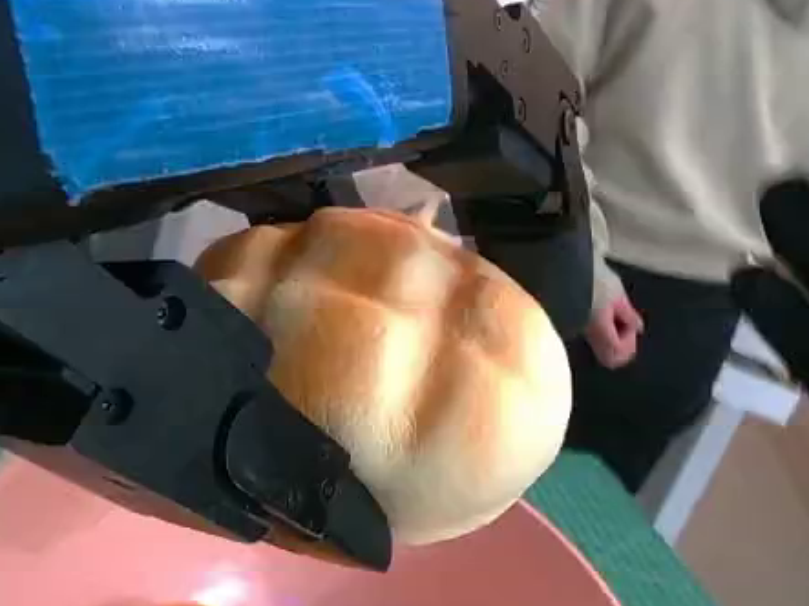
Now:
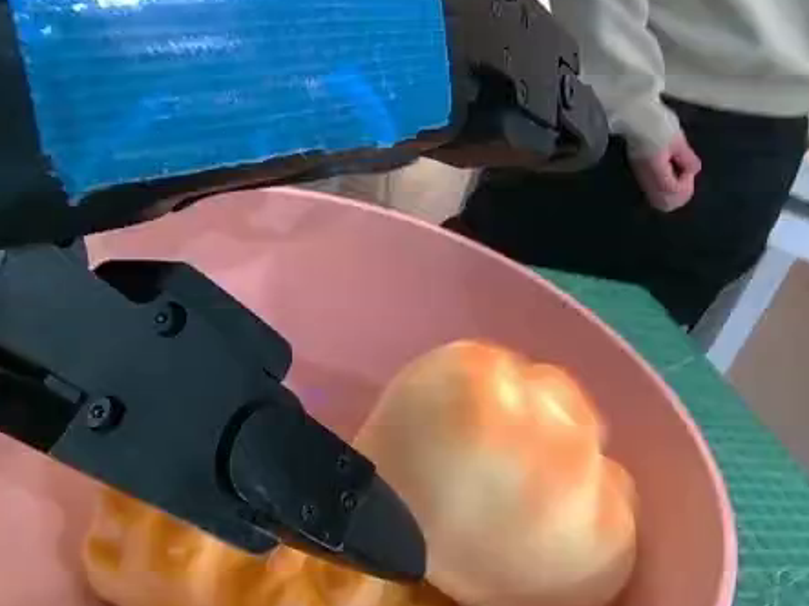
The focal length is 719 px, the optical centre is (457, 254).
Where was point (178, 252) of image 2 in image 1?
hidden
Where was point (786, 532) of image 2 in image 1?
out of view
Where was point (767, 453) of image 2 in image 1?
out of view
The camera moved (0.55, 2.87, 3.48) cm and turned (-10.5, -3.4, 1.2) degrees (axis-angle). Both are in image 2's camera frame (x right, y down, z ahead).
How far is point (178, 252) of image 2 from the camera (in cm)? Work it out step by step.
In image 1: hidden, so can't triangulate
Depth ≈ 23.1 cm
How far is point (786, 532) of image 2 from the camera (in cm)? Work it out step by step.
In image 1: out of view, so can't triangulate
Depth ≈ 33.0 cm
